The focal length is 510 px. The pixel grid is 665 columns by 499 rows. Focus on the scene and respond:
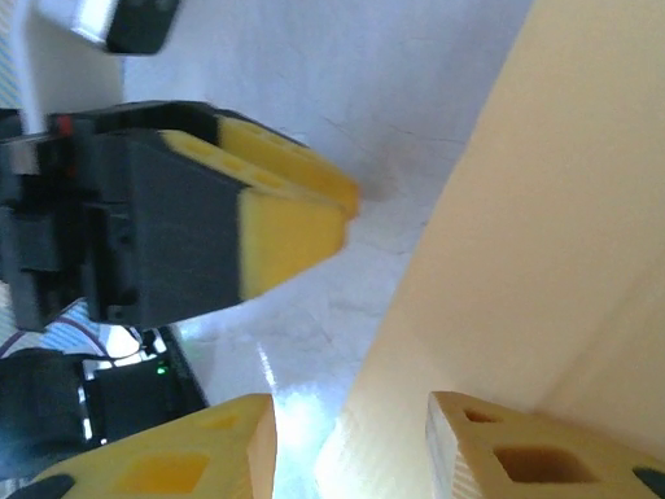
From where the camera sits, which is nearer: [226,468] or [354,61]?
[226,468]

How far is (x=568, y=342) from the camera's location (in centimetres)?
14.9

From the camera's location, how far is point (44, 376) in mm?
380

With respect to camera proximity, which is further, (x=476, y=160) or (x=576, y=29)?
(x=476, y=160)

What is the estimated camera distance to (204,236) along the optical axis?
151mm

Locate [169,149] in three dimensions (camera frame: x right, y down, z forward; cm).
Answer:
(-4.8, -2.9, 14.9)

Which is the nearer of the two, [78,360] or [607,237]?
[607,237]

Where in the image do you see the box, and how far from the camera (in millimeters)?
(606, 175), 135 millimeters

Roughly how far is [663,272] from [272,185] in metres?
0.109

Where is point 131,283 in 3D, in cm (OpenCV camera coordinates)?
(-6.6, 1.1, 16.8)

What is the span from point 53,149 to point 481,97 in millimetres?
135

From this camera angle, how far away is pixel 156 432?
0.077 metres

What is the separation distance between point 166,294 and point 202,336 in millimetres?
254

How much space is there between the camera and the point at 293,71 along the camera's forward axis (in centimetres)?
26.1

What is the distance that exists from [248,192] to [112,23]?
0.067 metres

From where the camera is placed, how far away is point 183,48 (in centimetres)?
39.0

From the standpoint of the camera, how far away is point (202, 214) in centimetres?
14.9

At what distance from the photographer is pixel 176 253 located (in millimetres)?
154
